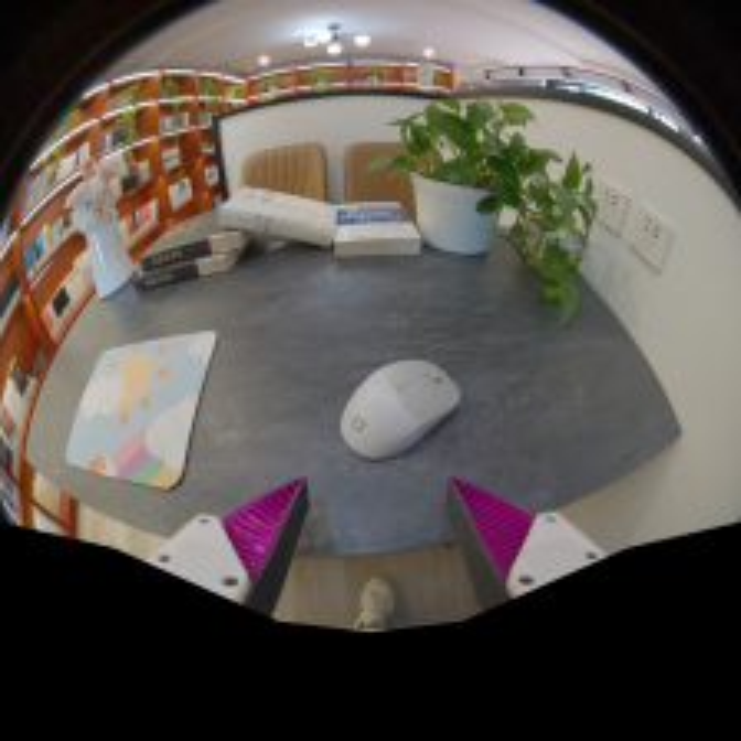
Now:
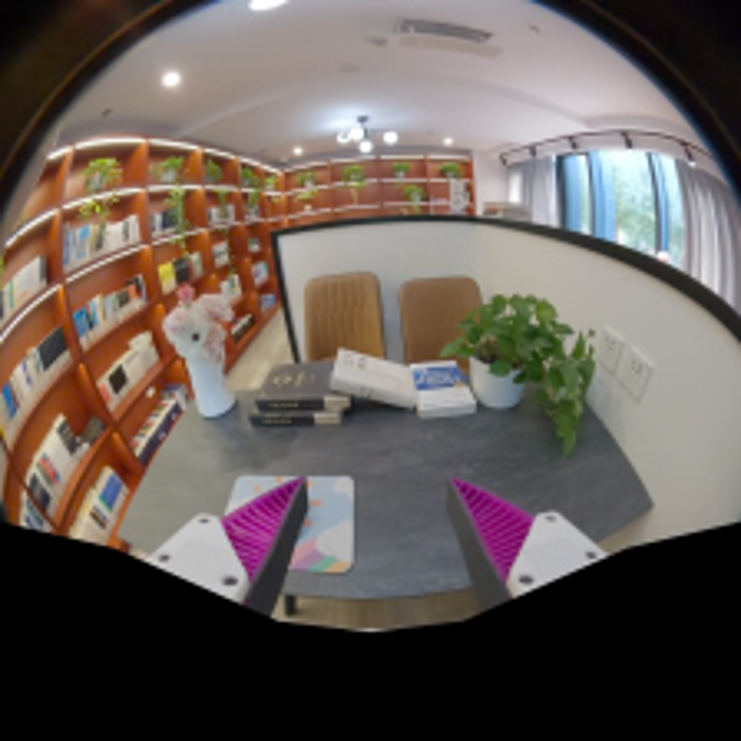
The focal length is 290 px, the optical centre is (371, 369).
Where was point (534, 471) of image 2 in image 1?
[514, 336]
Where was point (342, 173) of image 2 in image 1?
[309, 78]
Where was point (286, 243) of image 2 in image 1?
[227, 125]
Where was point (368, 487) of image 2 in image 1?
[235, 345]
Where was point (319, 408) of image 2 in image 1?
[205, 253]
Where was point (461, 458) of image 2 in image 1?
[391, 304]
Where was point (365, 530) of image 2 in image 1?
[212, 414]
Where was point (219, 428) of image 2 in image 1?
[109, 305]
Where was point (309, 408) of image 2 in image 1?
[194, 255]
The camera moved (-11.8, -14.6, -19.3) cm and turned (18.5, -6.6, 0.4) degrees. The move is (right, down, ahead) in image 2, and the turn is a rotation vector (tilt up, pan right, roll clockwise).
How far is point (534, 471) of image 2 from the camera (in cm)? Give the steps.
Match in image 1: (514, 336)
Lens distortion: too large to triangulate
Depth ≈ 49.0 cm
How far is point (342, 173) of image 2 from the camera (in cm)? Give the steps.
Match in image 1: (309, 78)
Lens distortion: too large to triangulate
Depth ≈ 391.0 cm
